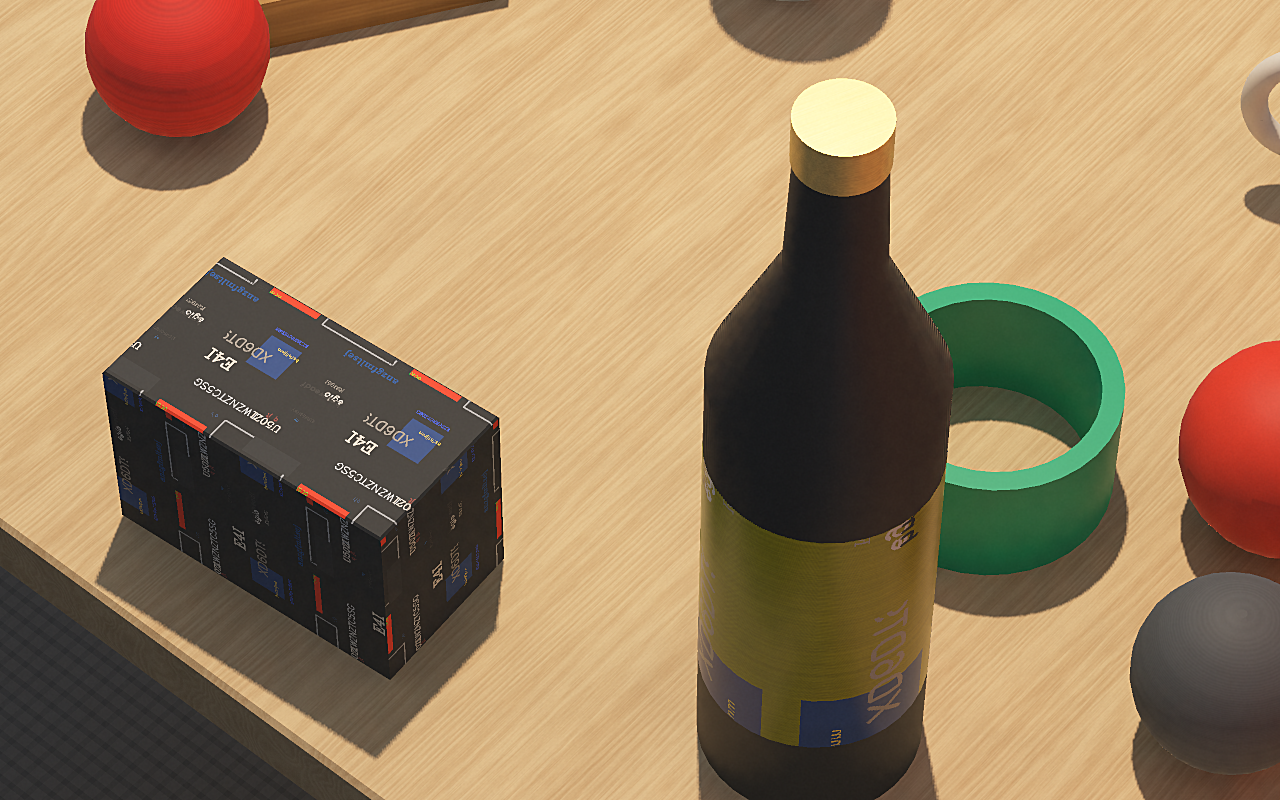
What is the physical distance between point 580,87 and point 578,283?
96mm

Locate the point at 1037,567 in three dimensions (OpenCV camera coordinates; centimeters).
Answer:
(13.7, 5.8, 155.8)

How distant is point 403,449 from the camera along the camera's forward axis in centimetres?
148.8

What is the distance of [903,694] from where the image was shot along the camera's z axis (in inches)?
57.53

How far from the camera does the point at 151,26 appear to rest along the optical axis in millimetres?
1636

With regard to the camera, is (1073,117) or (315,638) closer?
(315,638)

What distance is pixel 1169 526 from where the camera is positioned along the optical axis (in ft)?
5.150

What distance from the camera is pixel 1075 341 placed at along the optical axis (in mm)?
1565

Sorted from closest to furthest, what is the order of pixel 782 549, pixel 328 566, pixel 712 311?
pixel 782 549 → pixel 328 566 → pixel 712 311

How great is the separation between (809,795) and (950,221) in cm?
26.7

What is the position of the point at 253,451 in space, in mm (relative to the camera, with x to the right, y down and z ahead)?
(-127, 17, 1488)

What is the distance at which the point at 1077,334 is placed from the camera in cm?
156.1

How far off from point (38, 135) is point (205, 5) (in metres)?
0.090

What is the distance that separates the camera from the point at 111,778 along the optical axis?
223.6 cm

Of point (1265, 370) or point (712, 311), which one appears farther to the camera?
point (712, 311)

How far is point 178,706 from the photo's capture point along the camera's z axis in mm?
2263

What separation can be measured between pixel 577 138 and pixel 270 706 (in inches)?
10.89

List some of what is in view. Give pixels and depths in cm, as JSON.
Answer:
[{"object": "bottle", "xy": [822, 484], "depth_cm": 135.4}]
